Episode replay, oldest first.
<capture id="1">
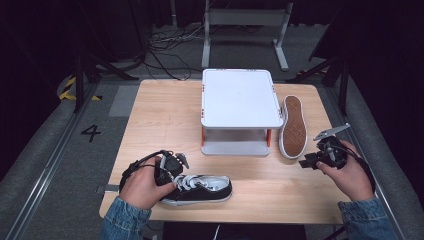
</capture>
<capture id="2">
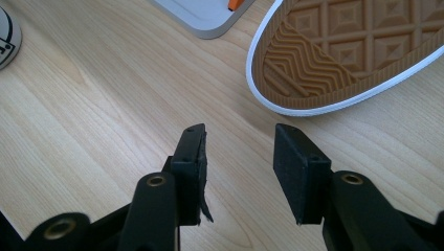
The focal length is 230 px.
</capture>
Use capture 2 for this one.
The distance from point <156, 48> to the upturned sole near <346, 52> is 150 millimeters.
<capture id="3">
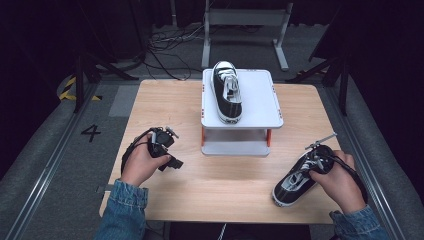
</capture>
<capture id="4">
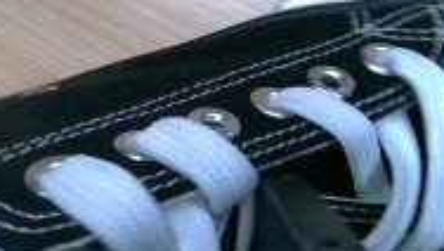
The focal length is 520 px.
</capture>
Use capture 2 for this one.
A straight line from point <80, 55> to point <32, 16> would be 72 millimeters long.
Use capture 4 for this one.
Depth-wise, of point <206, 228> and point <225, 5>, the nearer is point <206, 228>.
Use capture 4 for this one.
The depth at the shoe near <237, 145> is 91 millimeters.
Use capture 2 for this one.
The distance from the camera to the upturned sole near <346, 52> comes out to 136 millimeters.
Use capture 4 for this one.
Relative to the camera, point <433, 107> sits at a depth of 104 millimeters.
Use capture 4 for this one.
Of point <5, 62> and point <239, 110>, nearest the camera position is point <239, 110>.
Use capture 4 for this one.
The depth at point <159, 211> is 79 millimeters.
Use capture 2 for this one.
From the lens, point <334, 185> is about 68 millimeters away.
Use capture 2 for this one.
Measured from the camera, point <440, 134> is 165 millimeters away.
